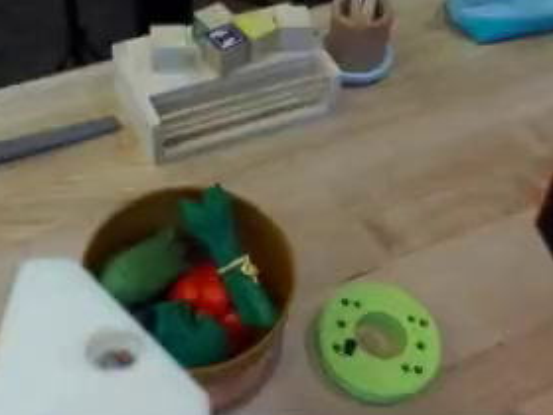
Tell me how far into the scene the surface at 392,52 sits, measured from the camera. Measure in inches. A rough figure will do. Estimated at 29in.
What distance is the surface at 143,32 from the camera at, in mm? 1839mm from the camera.
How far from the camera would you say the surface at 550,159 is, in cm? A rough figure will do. The camera is 68cm from the surface at 550,159.
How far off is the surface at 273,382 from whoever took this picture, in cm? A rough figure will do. About 52cm.
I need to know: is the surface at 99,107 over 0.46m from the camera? yes
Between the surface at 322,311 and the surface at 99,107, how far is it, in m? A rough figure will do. That's roughly 0.29m.
